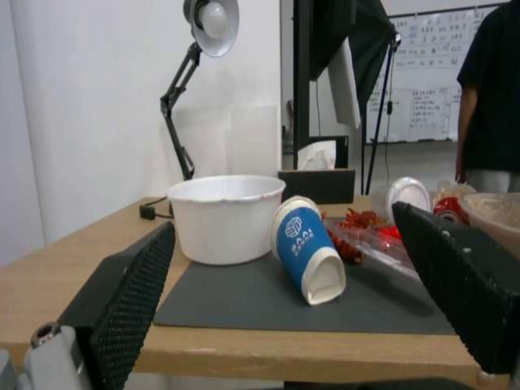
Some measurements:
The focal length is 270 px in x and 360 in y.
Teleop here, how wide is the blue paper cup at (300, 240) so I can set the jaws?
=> Around 73 millimetres, I'd say.
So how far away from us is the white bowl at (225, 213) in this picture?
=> The depth is 402 millimetres.
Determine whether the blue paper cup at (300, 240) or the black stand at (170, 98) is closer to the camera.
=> That's the blue paper cup.
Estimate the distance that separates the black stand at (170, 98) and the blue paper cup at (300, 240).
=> They're about 587 millimetres apart.
